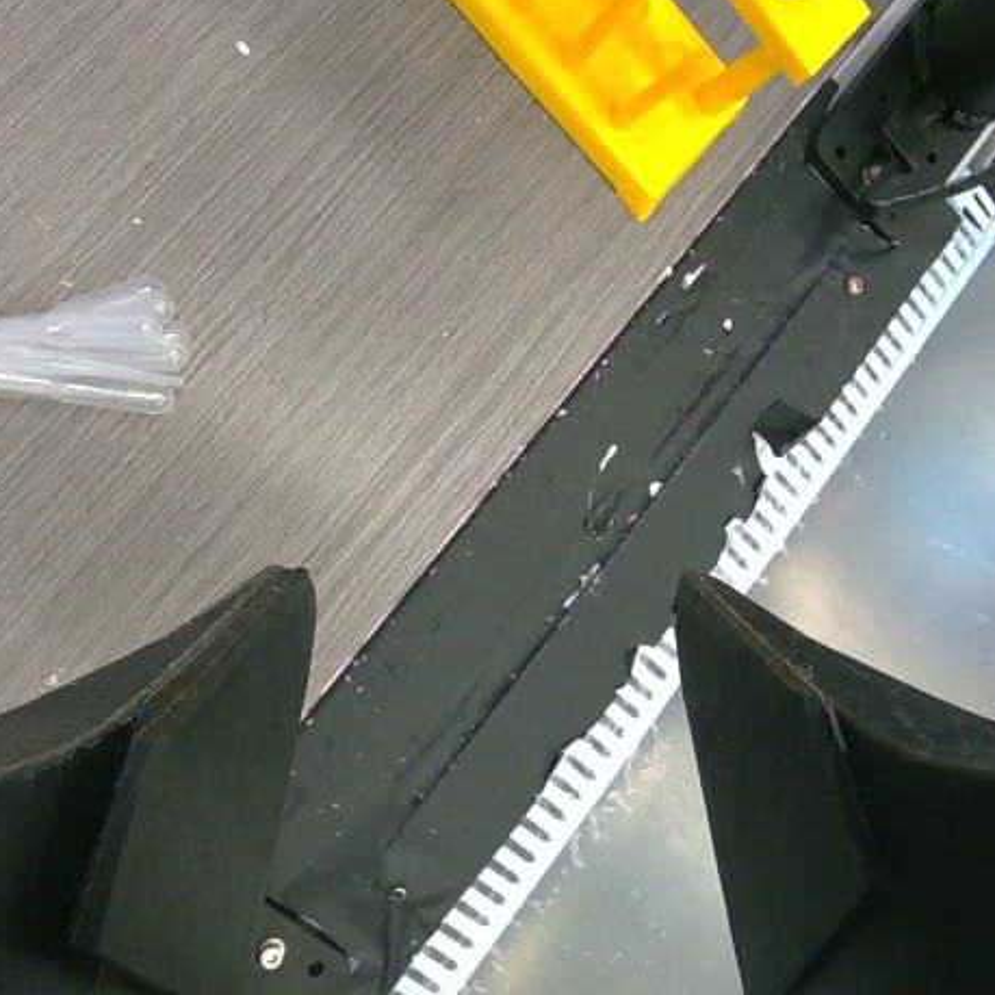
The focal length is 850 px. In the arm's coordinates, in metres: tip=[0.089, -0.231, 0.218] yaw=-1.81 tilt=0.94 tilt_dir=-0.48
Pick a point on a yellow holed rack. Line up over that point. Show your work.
Yellow holed rack: at (588, 29)
Spot straight below the gripper: (335, 535)
Gap right in the image ≈ 0.090 m
Gap up in the image ≈ 0.200 m
Image right, in the arm's axes = (cos(yaw), sin(yaw)) = (cos(-1.81), sin(-1.81)) = (-0.237, -0.972)
Image up, in the arm's axes = (-sin(yaw), cos(yaw)) = (0.972, -0.237)
Move = gap right × image right + gap up × image up = 0.090 × (-0.237, -0.972) + 0.200 × (0.972, -0.237) = (0.173, -0.135) m
Goal = tip + move = (0.089, -0.231) + (0.173, -0.135) = (0.262, -0.366) m
Length of the move = √(0.173² + (-0.135)²) = 0.219 m
Lined up before the move (within 0.02 m)? 0.219 ≥ 0.02, so no
